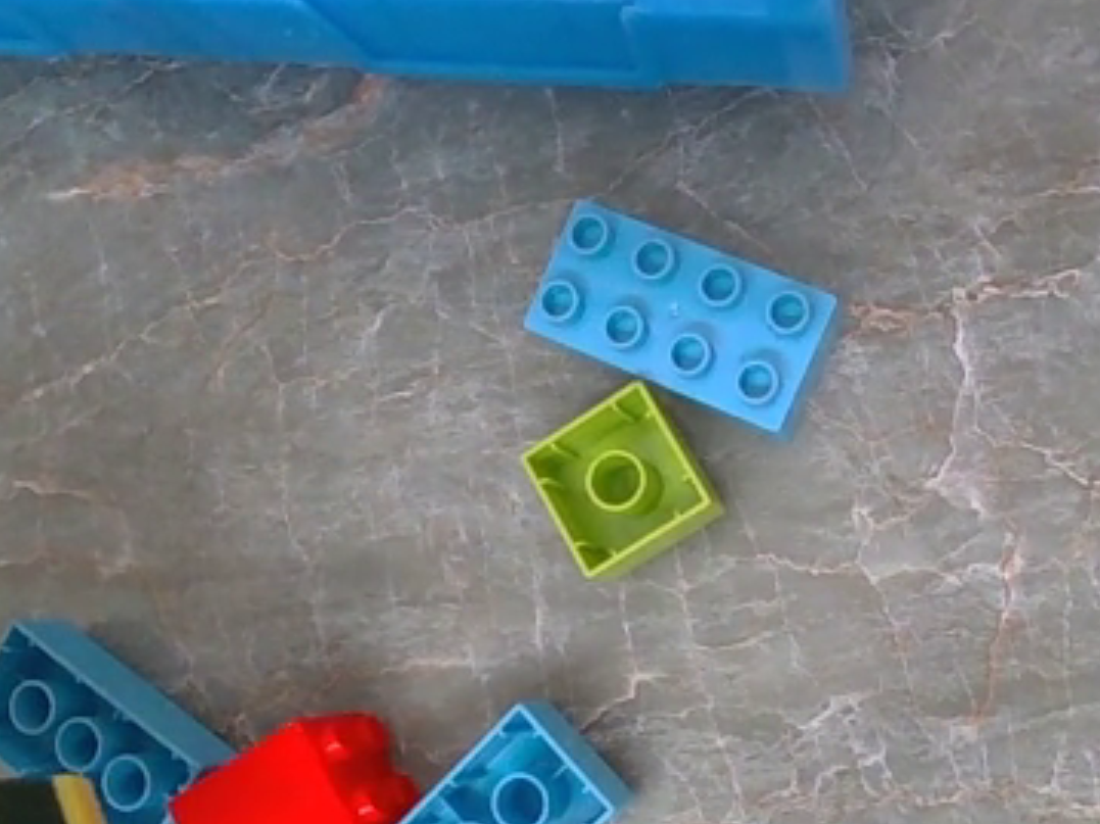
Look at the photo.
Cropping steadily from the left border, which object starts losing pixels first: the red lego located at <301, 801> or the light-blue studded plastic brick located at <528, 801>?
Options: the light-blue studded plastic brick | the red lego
the red lego
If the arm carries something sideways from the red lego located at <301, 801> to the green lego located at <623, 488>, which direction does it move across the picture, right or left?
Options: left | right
right
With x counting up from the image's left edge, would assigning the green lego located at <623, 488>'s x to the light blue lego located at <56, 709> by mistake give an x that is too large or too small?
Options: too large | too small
too large
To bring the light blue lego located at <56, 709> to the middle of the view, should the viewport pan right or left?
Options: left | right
left
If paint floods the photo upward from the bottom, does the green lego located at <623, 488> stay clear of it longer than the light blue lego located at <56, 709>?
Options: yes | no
yes
